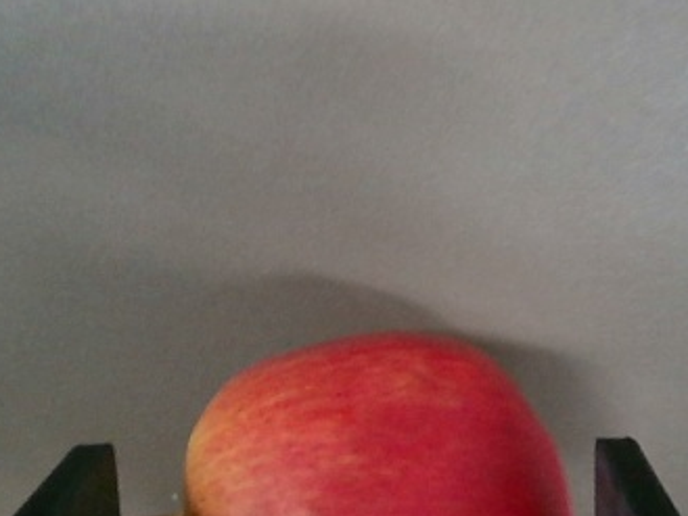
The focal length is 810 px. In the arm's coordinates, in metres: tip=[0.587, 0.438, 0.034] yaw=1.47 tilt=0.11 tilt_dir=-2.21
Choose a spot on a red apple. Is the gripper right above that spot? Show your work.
Red apple: pixel (375, 494)
Spot straight below the gripper: (357, 456)
Gap right in the picture: about 0.007 m
Gap up in the picture: about 0.007 m, ignoring height (the point only appears below the landing spot because of the viewpoint)
Picture right, in the arm's axes = (cos(yaw), sin(yaw)) = (cos(1.47), sin(1.47)) = (0.101, 0.995)
Picture up, in the arm's axes = (-sin(yaw), cos(yaw)) = (-0.995, 0.101)
Move = gap right * picture right + gap up * picture up = 0.007 * (0.101, 0.995) + 0.007 * (-0.995, 0.101) = (-0.006, 0.008) m
Goal = tip + move = (0.587, 0.438) + (-0.006, 0.008) = (0.581, 0.446) m
Distance to move = sqrt((-0.006)^2 + 0.008^2) = 0.010 m
Lined up (within 0.02 m)? 0.010 < 0.02, so yes
